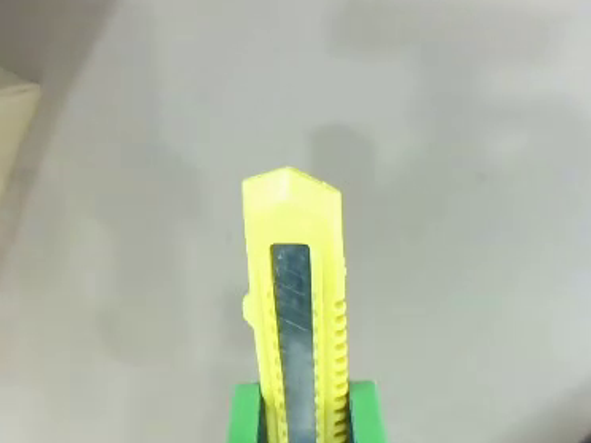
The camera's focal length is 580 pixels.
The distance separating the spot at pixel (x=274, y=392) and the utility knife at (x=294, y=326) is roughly 20 mm.
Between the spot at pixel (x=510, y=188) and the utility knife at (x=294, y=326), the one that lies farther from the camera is the spot at pixel (x=510, y=188).
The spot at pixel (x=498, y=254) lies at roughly 215 mm from the camera.
